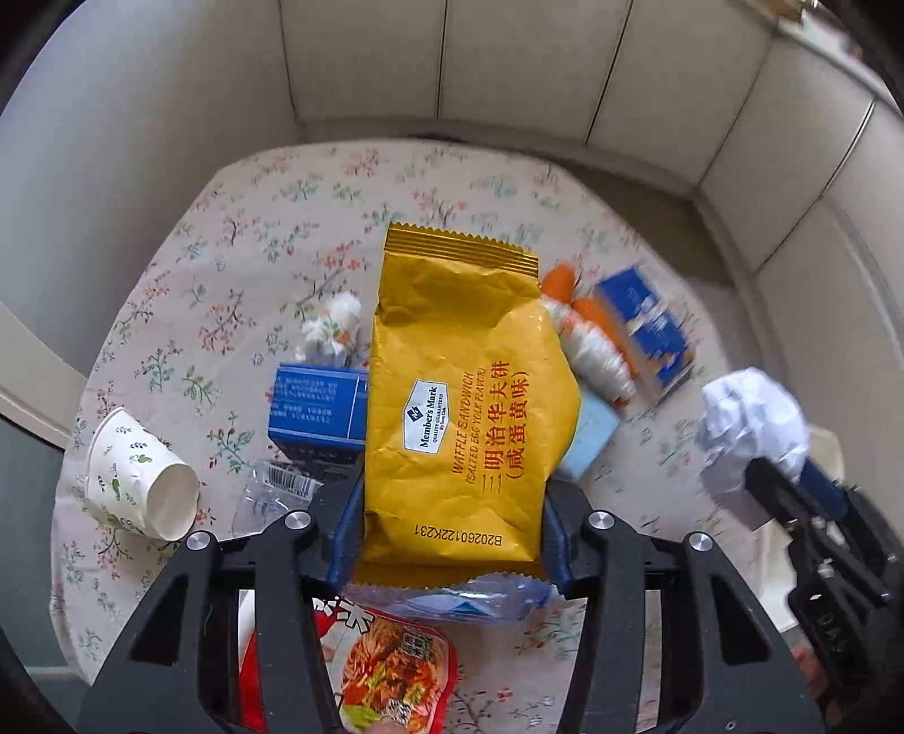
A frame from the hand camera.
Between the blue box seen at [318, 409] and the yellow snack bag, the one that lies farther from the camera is the blue box.
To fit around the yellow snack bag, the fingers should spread 64 millimetres.
